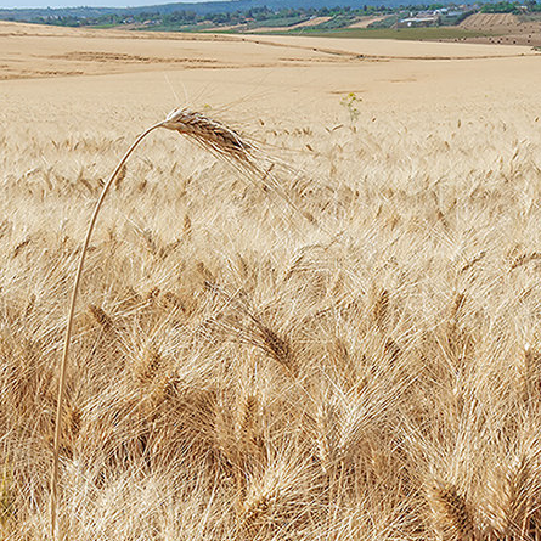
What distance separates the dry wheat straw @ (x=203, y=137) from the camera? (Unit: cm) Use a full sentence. The dry wheat straw @ (x=203, y=137) sits 81.6 centimeters from the camera.
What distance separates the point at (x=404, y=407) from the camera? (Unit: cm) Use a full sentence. The point at (x=404, y=407) sits 83.9 centimeters from the camera.
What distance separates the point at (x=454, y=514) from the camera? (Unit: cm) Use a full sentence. The point at (x=454, y=514) sits 81.3 centimeters from the camera.
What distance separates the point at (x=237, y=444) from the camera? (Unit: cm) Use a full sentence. The point at (x=237, y=444) sits 82.9 centimeters from the camera.
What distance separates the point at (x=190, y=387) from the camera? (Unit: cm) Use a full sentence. The point at (x=190, y=387) sits 84.0 centimeters from the camera.
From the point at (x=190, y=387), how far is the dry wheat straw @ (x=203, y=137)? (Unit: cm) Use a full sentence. The direct distance between the point at (x=190, y=387) and the dry wheat straw @ (x=203, y=137) works out to 22.8 centimeters.
